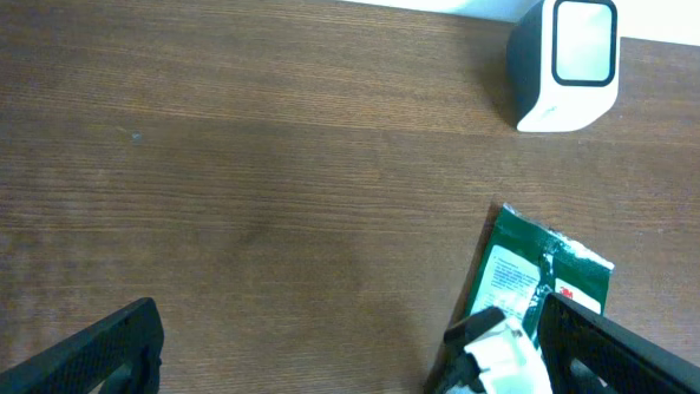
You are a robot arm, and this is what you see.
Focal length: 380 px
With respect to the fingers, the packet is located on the right.
